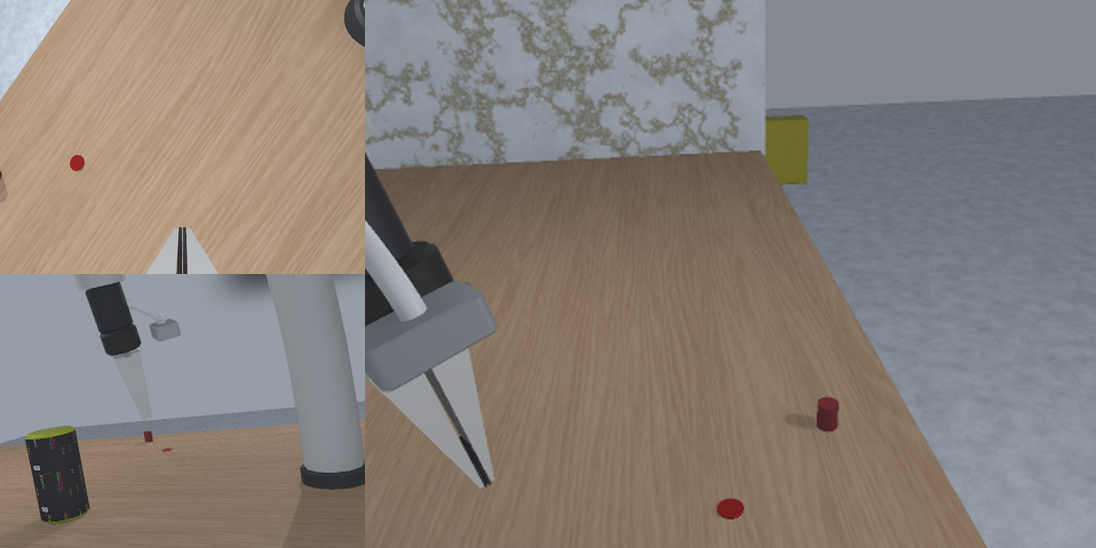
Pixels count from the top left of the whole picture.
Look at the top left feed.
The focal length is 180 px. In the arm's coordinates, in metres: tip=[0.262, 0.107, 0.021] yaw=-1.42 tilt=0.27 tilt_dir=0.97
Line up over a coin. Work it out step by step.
Coin: at (77, 162)
Going straight down, the gripper lands at: (199, 206)
Offset right in the image ≈ -0.169 m
Offset up in the image ≈ 0.052 m
Image right, in the arm's axes = (cos(yaw), sin(yaw)) = (cos(-1.42), sin(-1.42)) = (0.150, -0.989)
Image up, in the arm's axes = (-sin(yaw), cos(yaw)) = (0.989, 0.150)
Move = offset right × image right + offset up × image up = -0.169 × (0.150, -0.989) + 0.052 × (0.989, 0.150) = (0.026, 0.175) m
Target = tip + move = (0.262, 0.107) + (0.026, 0.175) = (0.288, 0.282) m
Distance to move = √(0.026² + 0.175²) = 0.177 m
Lined up already (within 0.02 m)? 0.177 ≥ 0.02, so no
